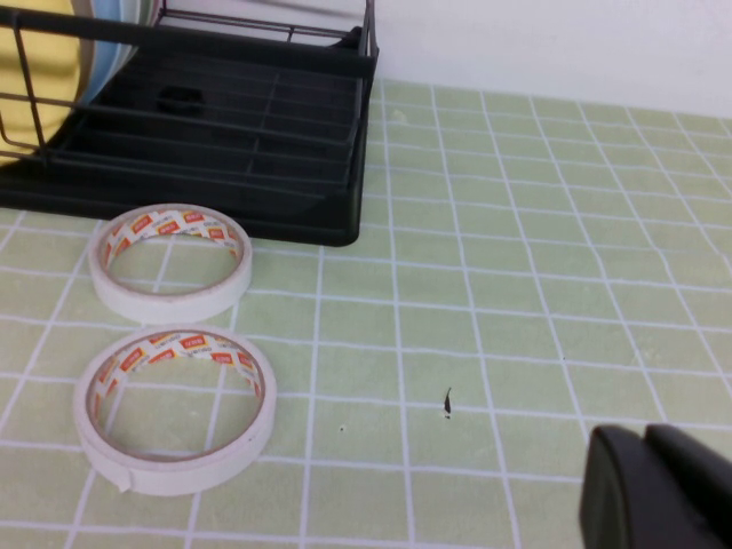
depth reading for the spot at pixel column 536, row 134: 596 mm
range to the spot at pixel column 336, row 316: 394 mm
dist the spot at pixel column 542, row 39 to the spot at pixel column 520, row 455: 425 mm
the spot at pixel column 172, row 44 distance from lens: 364 mm
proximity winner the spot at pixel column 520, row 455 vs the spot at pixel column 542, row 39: the spot at pixel column 520, row 455
